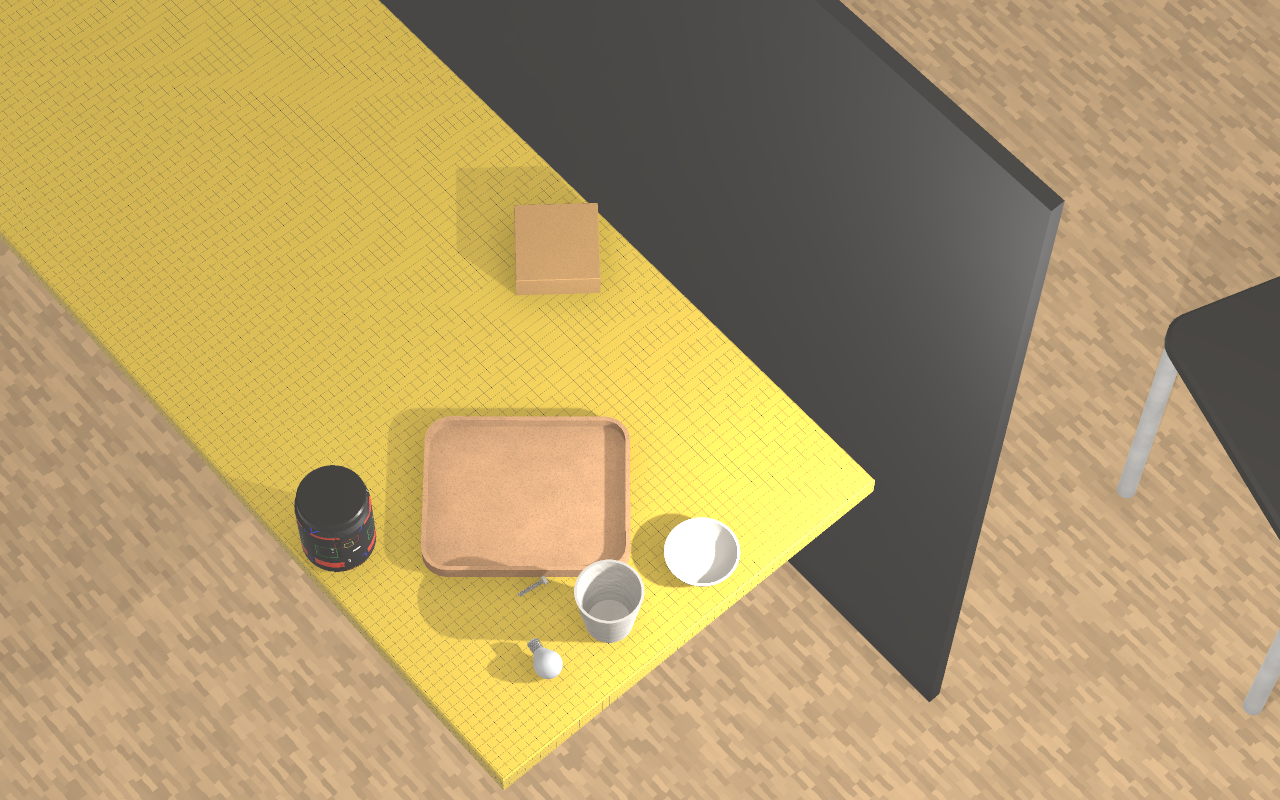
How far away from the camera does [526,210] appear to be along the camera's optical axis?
342.2 cm

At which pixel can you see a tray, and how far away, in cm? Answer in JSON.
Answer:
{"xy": [525, 495], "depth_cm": 327.4}

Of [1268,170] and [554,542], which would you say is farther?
[1268,170]

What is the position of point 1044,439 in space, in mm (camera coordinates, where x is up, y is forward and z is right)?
(-59, 4386, 609)

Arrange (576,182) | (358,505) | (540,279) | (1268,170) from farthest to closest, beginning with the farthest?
(1268,170)
(576,182)
(540,279)
(358,505)

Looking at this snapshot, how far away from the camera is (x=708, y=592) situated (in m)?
3.22

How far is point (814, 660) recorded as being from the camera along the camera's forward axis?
4.21 metres

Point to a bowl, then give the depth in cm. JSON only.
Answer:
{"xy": [702, 551], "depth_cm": 324.2}

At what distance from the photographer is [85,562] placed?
4.27 metres

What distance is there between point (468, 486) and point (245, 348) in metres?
0.32

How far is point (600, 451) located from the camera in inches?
130.01

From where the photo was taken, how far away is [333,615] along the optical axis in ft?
13.89

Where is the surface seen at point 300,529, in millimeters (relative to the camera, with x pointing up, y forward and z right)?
(-141, 3174, -370)

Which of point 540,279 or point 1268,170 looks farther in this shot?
point 1268,170

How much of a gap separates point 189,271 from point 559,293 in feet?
1.43

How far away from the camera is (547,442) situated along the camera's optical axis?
10.850 ft

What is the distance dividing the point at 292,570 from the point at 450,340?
0.99 m

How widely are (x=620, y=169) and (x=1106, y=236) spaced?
101.8 cm

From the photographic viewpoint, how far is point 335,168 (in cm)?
348.7
